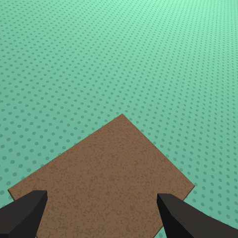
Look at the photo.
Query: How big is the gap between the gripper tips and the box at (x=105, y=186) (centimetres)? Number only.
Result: 1.7
